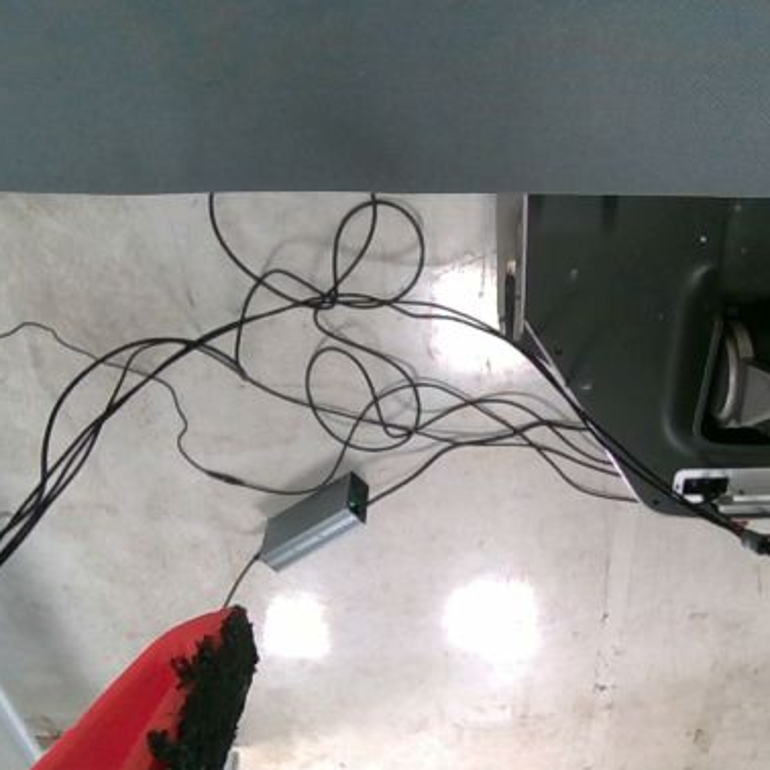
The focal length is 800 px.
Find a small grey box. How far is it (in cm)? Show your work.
Position in the image: (328, 512)
Endpoints: (258, 553), (368, 490)
Span in the image = √((368 - 258)² + (553 - 490)²) = 127 px
Actual span ≈ 22.8 cm
Depth = focal length × actual span / span in the image = 800 × 22.8 / 127 = 143.6 cm
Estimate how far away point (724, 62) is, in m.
0.19
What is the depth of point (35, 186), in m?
0.20
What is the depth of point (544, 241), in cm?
85.9
